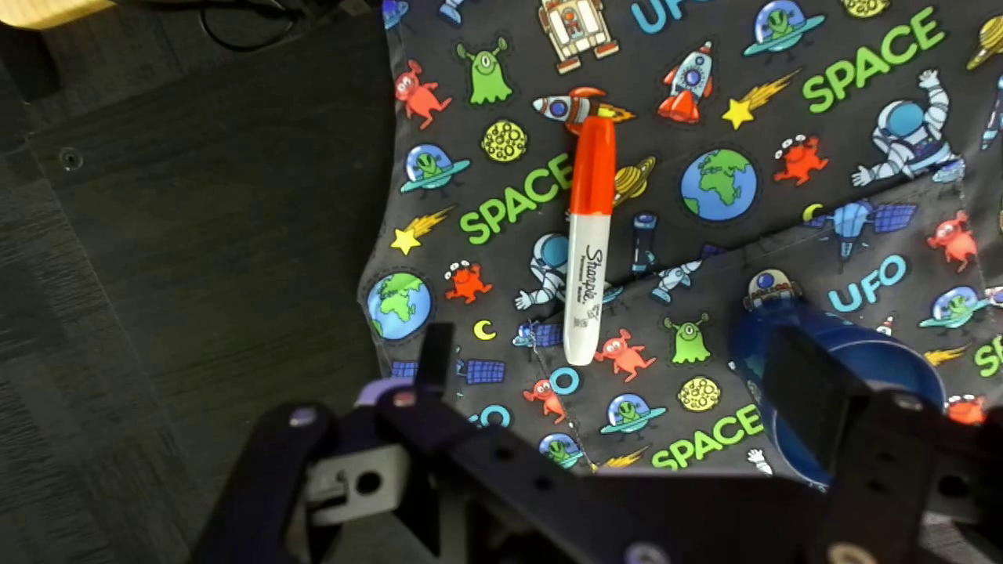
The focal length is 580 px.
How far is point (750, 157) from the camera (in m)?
0.310
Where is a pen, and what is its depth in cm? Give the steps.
Location: (593, 175)
Opposite edges: (577, 365), (599, 117)
Span in the image = √((599 − 577)² + (365 − 117)²) = 249 px
Actual span ≈ 13.7 cm
Depth = focal length × actual span ÷ span in the image = 580 × 13.7 ÷ 249 = 31.9 cm
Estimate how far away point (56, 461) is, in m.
1.279
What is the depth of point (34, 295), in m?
1.181
